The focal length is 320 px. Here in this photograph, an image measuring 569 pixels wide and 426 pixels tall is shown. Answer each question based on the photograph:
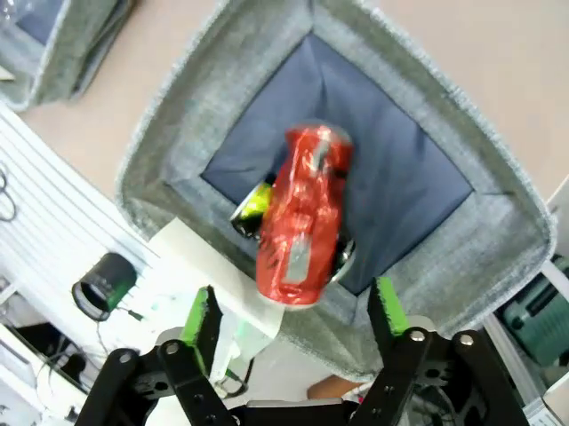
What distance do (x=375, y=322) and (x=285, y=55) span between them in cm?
20.7

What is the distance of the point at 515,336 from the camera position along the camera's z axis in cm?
100.9

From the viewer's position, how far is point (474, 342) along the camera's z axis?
0.095 metres

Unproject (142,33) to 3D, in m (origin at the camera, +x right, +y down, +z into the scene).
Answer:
(-0.133, -0.173, 0.246)

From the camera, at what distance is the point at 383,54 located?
208 mm

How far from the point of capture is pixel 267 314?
259mm

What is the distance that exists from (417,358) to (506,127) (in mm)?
267

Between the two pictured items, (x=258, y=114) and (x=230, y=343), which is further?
(x=230, y=343)

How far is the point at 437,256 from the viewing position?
0.284 meters

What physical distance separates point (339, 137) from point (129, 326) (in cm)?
57.6

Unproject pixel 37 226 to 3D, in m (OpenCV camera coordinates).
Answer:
(-0.492, 0.016, 0.511)

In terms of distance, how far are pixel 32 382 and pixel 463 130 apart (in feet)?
3.299

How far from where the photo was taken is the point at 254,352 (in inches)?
21.70

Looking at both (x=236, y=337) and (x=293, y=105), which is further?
(x=236, y=337)

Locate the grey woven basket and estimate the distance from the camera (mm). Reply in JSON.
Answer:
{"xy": [427, 257], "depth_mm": 290}

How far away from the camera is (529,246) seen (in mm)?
203

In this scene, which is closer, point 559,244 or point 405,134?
point 405,134

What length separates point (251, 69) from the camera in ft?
0.770

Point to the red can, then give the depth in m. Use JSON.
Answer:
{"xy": [304, 216], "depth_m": 0.211}
